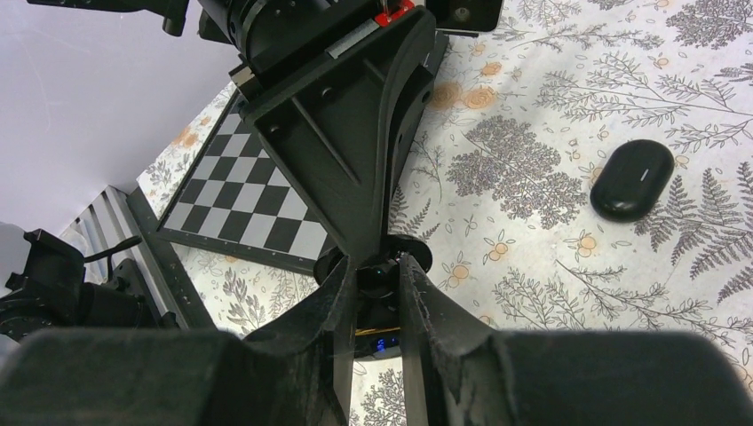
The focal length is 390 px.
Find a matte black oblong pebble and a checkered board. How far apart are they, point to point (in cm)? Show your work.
Matte black oblong pebble: pixel (636, 173), depth ≈ 26.2 cm
Checkered board: pixel (239, 215), depth ≈ 42.2 cm
Difference across the image ≈ 33.3 cm
Depth difference = 42.2 − 26.2 = 16.0 cm
Distance = √(difference across the image² + depth difference²) = √(33.3² + 16.0²) = 36.9 cm
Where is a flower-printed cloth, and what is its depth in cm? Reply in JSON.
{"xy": [594, 74], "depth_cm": 33.9}
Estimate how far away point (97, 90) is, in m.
0.56
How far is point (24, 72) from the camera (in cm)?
50.2
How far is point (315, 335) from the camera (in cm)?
7.5
